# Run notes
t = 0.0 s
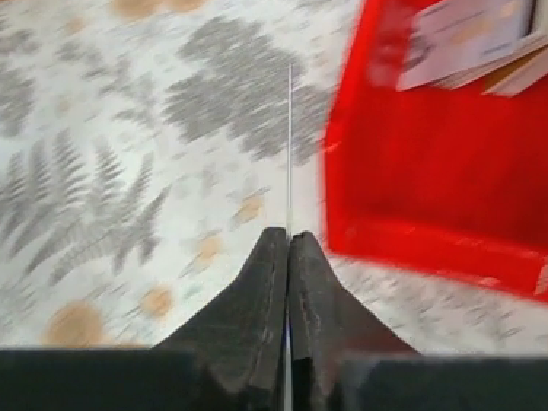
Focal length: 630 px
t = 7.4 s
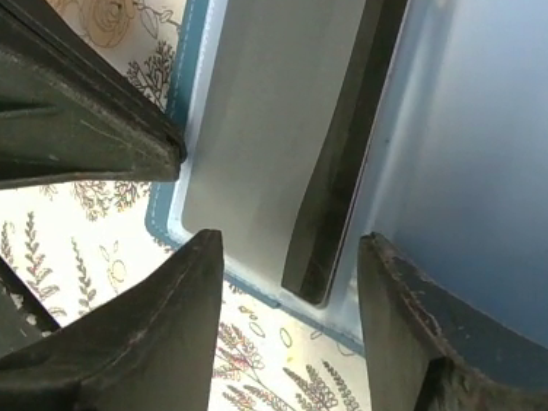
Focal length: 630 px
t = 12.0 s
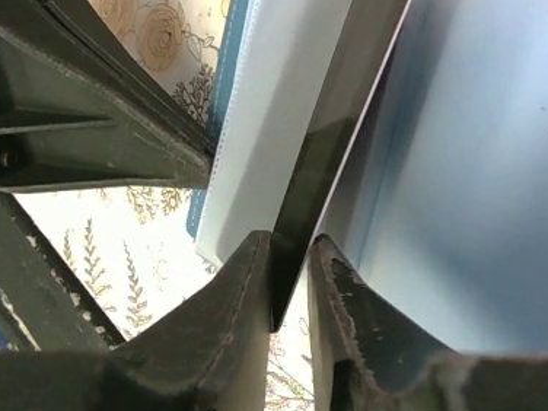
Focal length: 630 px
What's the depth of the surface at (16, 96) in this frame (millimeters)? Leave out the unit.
205
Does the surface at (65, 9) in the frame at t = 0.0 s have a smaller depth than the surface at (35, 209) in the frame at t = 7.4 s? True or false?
False.
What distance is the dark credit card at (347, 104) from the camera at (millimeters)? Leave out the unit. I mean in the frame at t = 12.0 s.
148
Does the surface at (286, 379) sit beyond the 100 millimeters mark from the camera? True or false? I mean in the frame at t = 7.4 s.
True.
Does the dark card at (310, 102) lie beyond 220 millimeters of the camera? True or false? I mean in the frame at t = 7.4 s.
False.
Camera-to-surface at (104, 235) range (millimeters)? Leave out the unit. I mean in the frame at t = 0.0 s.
398
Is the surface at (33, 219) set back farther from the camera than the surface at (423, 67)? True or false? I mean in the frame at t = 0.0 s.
True.
